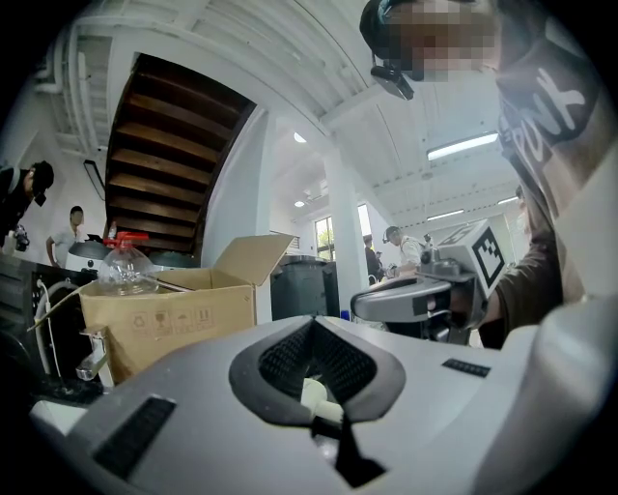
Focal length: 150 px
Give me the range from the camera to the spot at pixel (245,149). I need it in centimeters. I'd say 128.0 centimeters.
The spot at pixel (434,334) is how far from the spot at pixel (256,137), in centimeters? About 166.1 centimeters.
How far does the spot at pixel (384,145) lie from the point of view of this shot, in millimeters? It's roughly 1802 millimeters from the lens.
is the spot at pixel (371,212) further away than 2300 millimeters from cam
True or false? true
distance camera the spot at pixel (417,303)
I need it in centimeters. It's about 11.8 centimeters away.
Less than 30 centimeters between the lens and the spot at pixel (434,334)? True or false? true
